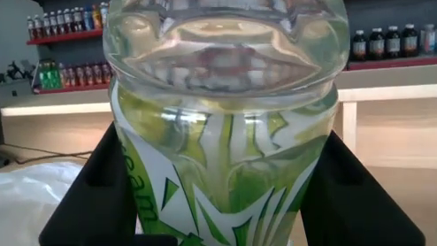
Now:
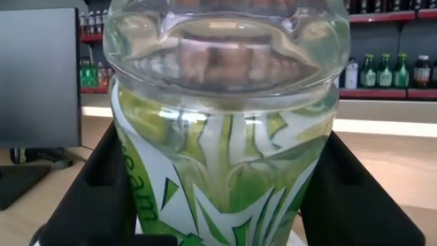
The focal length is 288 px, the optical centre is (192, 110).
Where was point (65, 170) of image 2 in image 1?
[2, 169]
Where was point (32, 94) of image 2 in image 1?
out of view
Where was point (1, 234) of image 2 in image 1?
out of view
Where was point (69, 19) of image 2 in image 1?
out of view
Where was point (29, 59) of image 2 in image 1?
out of view
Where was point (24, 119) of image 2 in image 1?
out of view
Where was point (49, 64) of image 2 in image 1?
out of view
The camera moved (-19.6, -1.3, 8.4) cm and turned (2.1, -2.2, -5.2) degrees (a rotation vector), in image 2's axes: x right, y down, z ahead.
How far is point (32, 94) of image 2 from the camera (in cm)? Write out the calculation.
Match in image 1: out of view, so can't triangulate
Depth by eye ≈ 58.7 cm
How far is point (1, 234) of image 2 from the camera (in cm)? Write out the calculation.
Match in image 1: out of view, so can't triangulate
Depth by eye ≈ 49.5 cm
